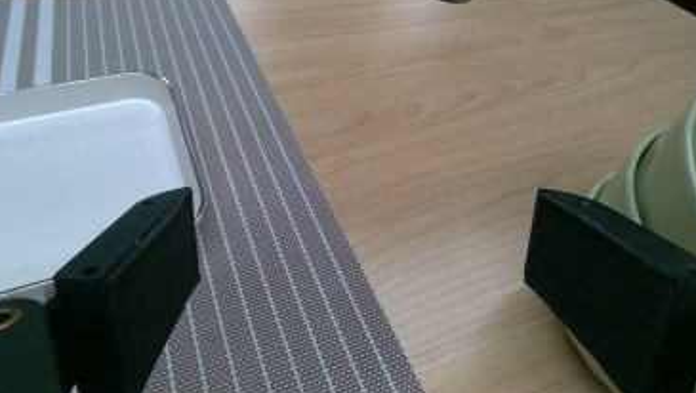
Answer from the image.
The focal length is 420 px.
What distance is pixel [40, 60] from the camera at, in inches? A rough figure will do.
12 inches
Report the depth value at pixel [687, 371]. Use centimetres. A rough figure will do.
6 centimetres
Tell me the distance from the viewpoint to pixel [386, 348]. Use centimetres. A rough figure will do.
20 centimetres
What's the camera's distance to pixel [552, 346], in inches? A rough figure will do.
8 inches
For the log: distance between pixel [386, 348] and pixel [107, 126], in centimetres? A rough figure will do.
22 centimetres
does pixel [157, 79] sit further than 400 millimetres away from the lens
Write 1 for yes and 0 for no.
0
